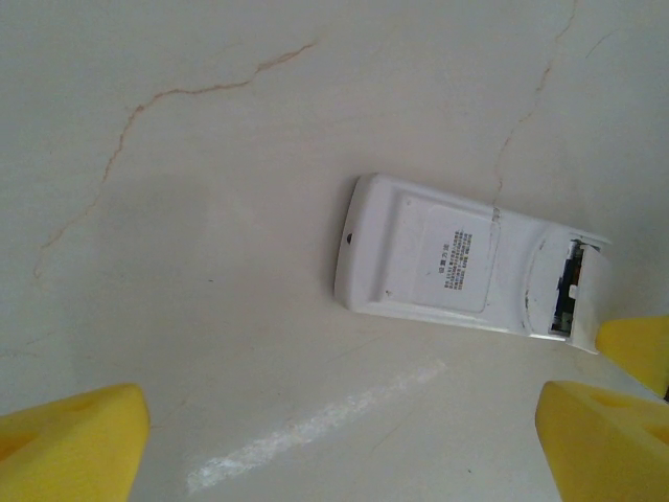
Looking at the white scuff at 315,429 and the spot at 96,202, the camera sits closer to the spot at 96,202.
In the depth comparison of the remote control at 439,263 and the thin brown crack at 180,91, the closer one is the thin brown crack.
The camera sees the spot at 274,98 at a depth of 15.2 centimeters.
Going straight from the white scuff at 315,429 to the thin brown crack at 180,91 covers 14.0 centimeters.
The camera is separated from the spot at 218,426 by 15.5 centimeters.
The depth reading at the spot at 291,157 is 15.6 centimeters.
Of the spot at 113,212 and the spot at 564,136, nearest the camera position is the spot at 113,212.
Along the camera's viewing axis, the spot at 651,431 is 6.9 centimeters out.
